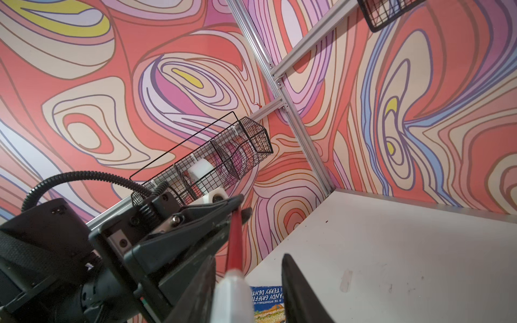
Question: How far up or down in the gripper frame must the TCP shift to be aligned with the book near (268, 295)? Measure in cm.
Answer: down: 36

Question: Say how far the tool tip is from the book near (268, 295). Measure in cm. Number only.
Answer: 41

